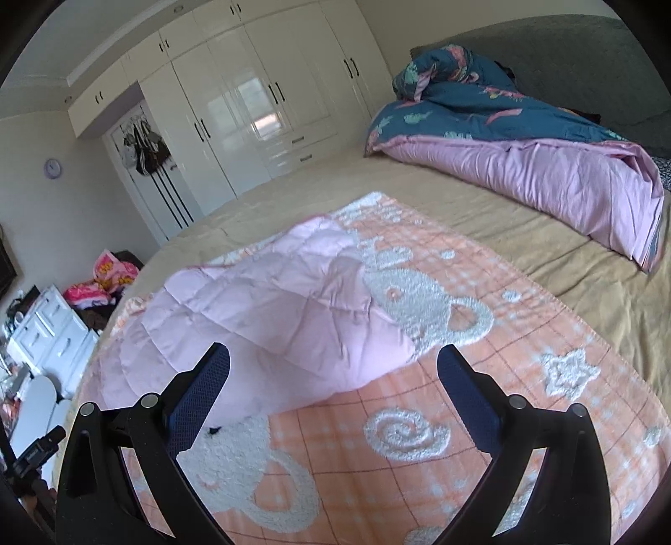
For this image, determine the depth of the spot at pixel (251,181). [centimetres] The spot at pixel (251,181) sits about 236.3 centimetres away.
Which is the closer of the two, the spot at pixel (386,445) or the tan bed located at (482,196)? The spot at pixel (386,445) sits closer.
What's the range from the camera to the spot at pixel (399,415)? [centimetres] About 21.4 centimetres.
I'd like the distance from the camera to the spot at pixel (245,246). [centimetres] Somewhere near 73.3 centimetres.
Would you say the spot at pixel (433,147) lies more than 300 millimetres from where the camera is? Yes.
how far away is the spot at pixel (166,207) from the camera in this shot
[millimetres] It's about 2685 millimetres away.
